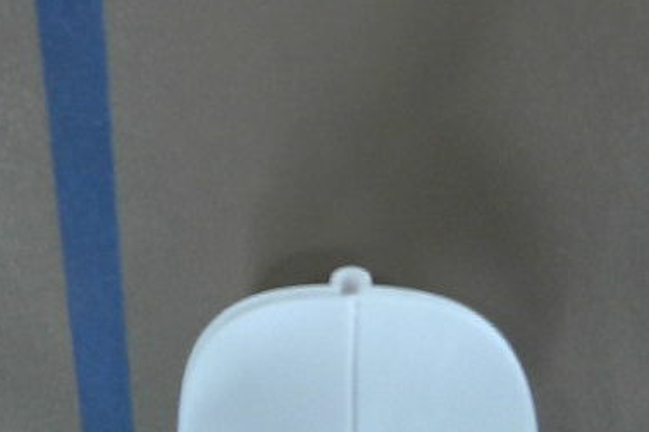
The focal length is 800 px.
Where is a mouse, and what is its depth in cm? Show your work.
Position in the image: (355, 412)
Endpoints: (179, 405), (532, 405)
Apparent span = 532 - 179 = 353 px
Real span ~ 5.6 cm
Depth = focal length * real span / apparent span = 800 * 5.6 / 353 = 12.7 cm
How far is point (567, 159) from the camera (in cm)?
12.3
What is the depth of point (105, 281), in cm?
14.2
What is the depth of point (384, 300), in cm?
12.3
